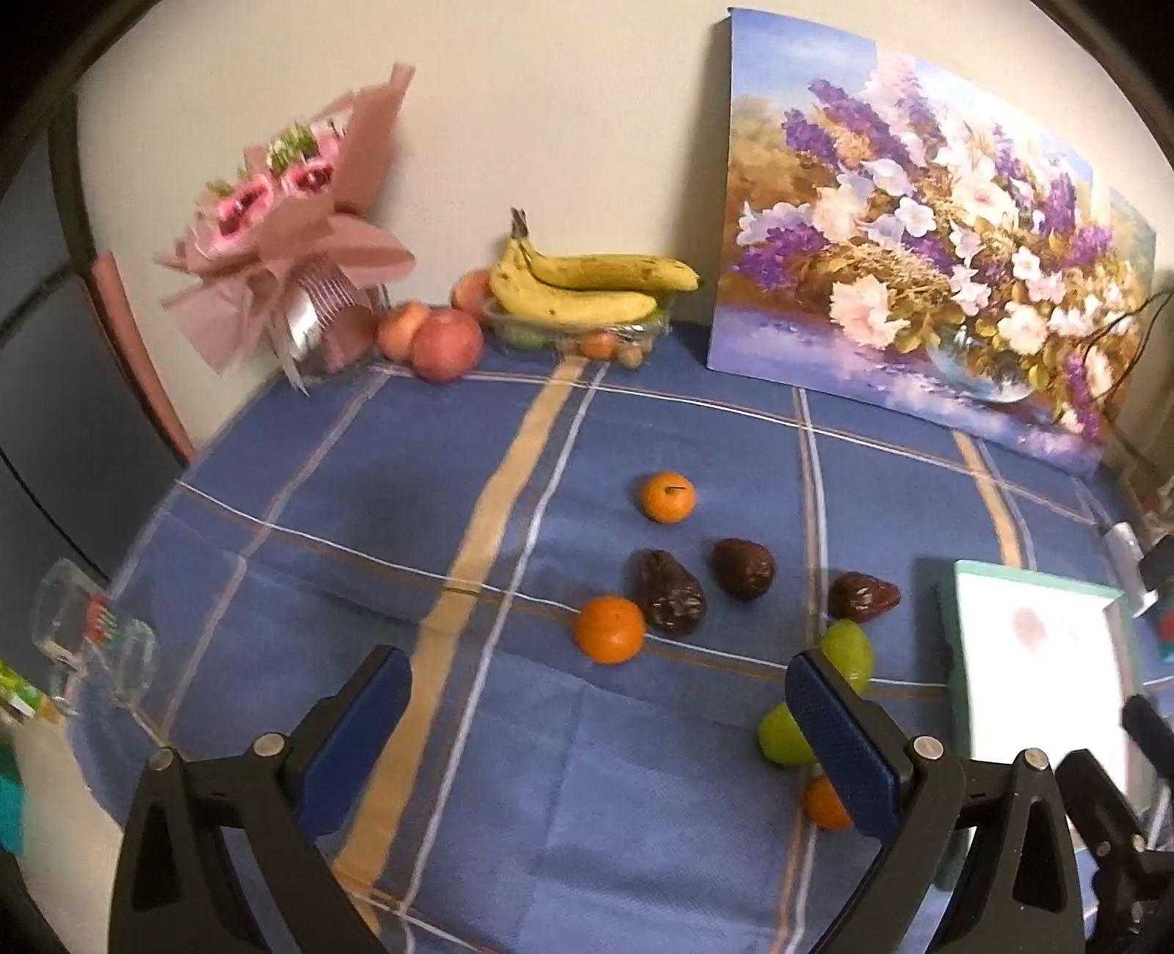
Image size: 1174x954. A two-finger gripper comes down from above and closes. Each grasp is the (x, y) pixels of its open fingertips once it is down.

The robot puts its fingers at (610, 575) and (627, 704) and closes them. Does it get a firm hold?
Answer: Yes

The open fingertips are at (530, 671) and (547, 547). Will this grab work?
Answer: No

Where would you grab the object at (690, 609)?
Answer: [[602, 578], [684, 669]]

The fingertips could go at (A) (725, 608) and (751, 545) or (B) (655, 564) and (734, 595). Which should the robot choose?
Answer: A

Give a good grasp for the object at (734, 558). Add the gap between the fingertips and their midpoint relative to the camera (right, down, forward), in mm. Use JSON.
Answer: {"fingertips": [[700, 560], [777, 590]], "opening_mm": 53, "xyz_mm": [91, 37, 268]}

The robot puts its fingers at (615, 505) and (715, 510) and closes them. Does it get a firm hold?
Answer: Yes

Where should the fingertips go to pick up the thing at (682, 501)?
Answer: [[626, 498], [706, 512]]

